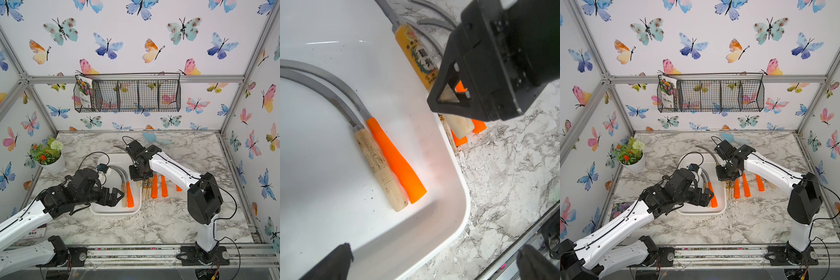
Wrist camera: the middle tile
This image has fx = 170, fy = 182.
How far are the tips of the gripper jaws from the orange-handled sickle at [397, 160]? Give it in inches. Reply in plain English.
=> Straight-line range from the fingertips to the orange-handled sickle at [397, 160]: 7.6 in.
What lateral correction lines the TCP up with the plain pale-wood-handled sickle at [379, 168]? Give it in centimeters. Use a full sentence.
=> The sideways correction needed to align the end effector with the plain pale-wood-handled sickle at [379, 168] is 7.8 cm to the left.
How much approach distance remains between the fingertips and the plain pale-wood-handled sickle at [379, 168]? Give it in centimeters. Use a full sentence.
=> The approach depth from the fingertips to the plain pale-wood-handled sickle at [379, 168] is about 15.8 cm.
